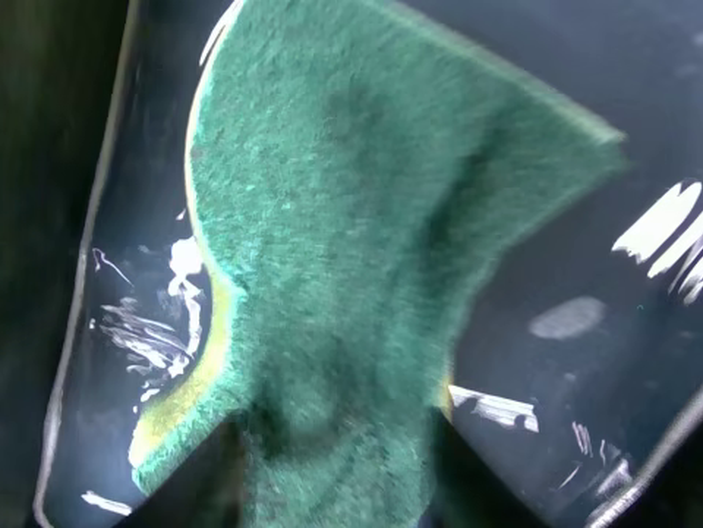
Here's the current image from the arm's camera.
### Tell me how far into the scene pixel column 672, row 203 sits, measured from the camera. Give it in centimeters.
roughly 11.2 cm

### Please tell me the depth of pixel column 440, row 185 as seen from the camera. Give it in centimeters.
roughly 9.8 cm

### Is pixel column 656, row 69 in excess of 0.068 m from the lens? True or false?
true

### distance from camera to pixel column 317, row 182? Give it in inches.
roughly 3.6 in

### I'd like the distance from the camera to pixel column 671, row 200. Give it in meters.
roughly 0.112 m

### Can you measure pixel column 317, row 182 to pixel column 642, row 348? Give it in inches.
roughly 3.9 in

